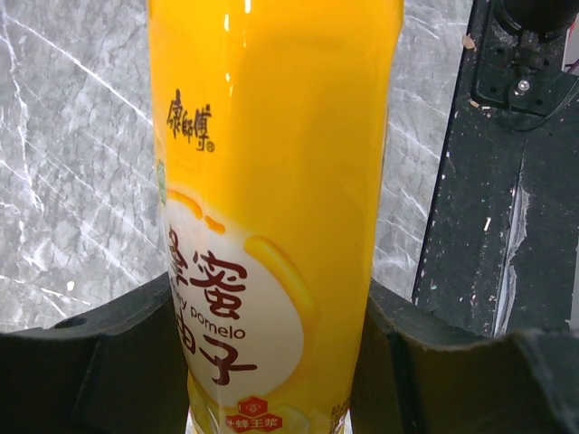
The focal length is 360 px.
<question>What is the depth value of the spot at pixel (373,43)? Tell me briefly.</question>
<answer>Somewhere near 2.2 inches.</answer>
<question>What is the depth value of the spot at pixel (430,168)? Tell me briefly.</question>
<answer>Somewhere near 11.6 inches.</answer>
<question>What is the depth value of the spot at pixel (361,373)? Tell me briefly.</question>
<answer>Somewhere near 3.9 inches.</answer>
<question>What is the depth value of the spot at pixel (456,193)? Tell me briefly.</question>
<answer>Somewhere near 11.4 inches.</answer>
<question>What is the depth value of the spot at pixel (121,234)? Tell me briefly.</question>
<answer>Somewhere near 11.0 inches.</answer>
<question>What is the depth value of the spot at pixel (128,126)? Tell me briefly.</question>
<answer>Somewhere near 11.8 inches.</answer>
<question>Tell me the distance from the viewpoint to the spot at pixel (382,80). Tell me briefly.</question>
<answer>The spot at pixel (382,80) sits about 2.4 inches away.</answer>
